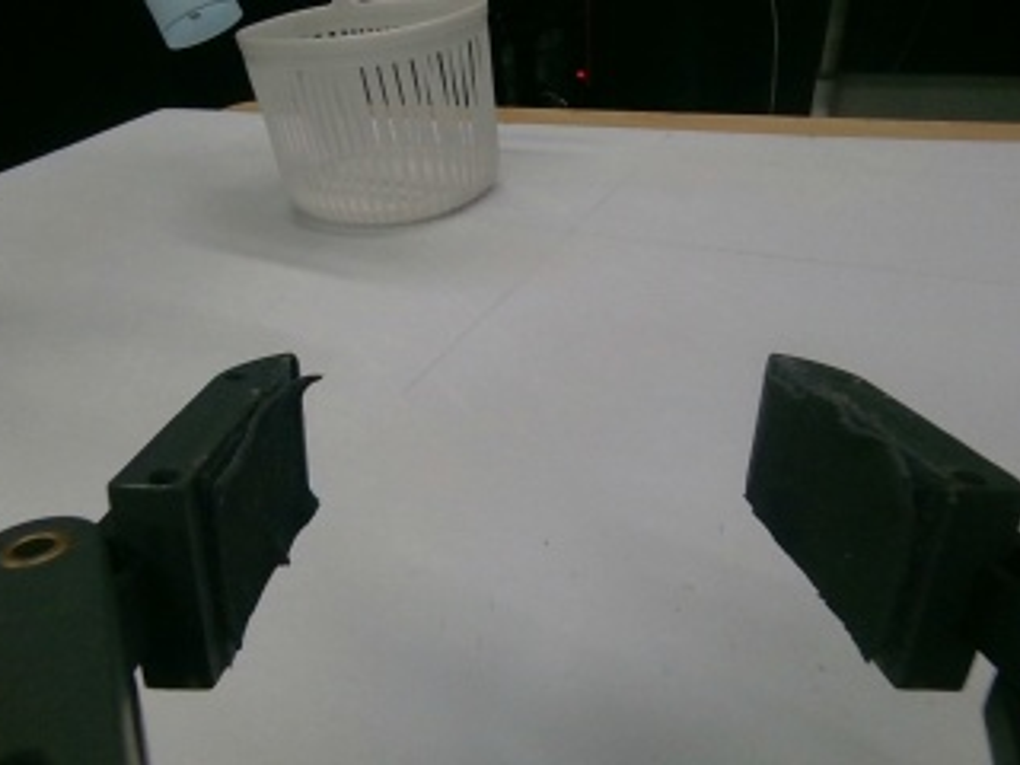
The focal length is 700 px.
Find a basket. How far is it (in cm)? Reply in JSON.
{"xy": [377, 106], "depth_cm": 32.0}
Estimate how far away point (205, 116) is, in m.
0.622
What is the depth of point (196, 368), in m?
0.275
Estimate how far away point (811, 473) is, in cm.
8.8
